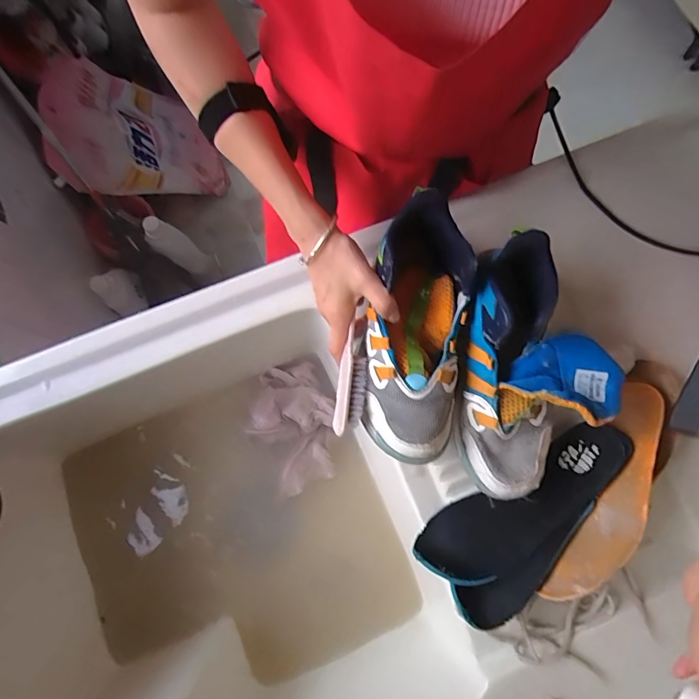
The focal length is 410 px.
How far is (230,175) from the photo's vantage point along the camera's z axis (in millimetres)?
1535

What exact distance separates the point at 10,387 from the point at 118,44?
146.4 cm

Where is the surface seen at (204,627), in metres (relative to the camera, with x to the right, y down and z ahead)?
(-0.182, 0.349, 0.521)

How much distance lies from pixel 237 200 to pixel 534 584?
58.86 inches

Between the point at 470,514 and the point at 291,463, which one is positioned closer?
the point at 470,514

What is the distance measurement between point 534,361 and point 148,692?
544 millimetres

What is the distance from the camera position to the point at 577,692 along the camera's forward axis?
0.398 metres

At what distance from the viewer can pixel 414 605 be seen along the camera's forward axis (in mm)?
530

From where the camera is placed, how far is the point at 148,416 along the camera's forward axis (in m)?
0.591

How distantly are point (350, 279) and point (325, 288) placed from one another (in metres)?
0.032

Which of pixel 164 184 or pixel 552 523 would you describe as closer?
pixel 552 523

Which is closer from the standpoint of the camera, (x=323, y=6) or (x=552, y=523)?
(x=323, y=6)

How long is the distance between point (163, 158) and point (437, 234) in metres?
1.345

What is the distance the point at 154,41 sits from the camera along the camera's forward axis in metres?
0.341

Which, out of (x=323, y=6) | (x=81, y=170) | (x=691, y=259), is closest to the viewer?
(x=323, y=6)

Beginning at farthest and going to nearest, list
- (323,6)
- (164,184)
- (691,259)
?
(164,184)
(691,259)
(323,6)

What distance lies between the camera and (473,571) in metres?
0.405

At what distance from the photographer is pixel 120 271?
4.107 feet

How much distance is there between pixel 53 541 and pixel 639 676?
2.285 feet

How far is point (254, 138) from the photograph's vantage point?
1.171 feet

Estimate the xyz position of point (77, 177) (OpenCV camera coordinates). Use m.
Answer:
(-0.771, -0.486, 1.174)

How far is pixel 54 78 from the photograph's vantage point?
1103 mm

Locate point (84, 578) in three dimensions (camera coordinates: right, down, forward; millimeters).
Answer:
(-373, 322, 583)
